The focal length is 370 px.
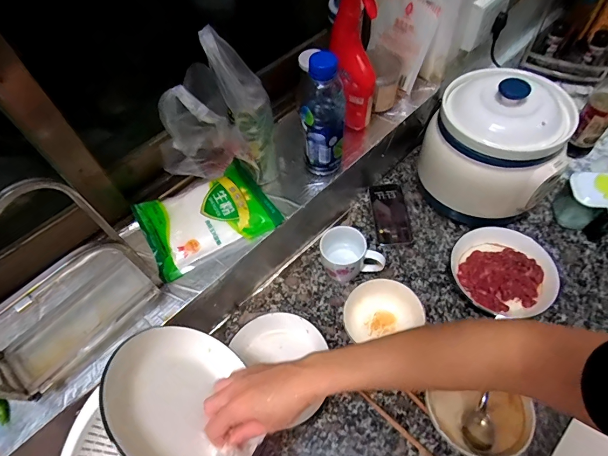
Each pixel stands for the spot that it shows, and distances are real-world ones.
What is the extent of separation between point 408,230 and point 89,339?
562 millimetres

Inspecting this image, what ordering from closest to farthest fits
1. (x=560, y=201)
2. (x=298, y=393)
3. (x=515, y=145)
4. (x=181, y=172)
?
(x=298, y=393)
(x=515, y=145)
(x=181, y=172)
(x=560, y=201)

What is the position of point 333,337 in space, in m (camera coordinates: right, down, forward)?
(0.050, 0.185, 0.619)

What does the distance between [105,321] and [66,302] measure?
7.2cm

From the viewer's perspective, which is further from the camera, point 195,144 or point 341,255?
point 341,255

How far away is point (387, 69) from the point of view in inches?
27.56

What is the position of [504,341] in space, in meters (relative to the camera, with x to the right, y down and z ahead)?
(0.180, 0.102, 0.329)

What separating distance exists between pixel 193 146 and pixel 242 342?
0.330 meters

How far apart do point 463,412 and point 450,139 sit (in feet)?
1.357

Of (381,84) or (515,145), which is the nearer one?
(515,145)

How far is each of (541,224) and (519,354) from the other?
18.95 inches

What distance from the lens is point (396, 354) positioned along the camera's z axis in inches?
14.18

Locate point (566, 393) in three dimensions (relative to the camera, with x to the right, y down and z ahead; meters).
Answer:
(0.210, 0.133, 0.293)

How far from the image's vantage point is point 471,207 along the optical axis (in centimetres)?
67.6

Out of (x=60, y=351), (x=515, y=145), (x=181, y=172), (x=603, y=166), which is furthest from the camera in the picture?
(x=603, y=166)

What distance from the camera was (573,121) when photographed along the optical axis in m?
0.595

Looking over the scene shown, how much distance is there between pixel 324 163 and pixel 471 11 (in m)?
0.381

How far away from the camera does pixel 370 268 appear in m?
0.659

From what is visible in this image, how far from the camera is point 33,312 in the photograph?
0.541 m

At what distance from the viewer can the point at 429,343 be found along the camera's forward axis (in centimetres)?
35.4

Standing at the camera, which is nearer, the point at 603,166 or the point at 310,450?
the point at 310,450

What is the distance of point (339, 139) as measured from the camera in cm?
59.8

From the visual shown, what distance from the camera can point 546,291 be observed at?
61.3 cm
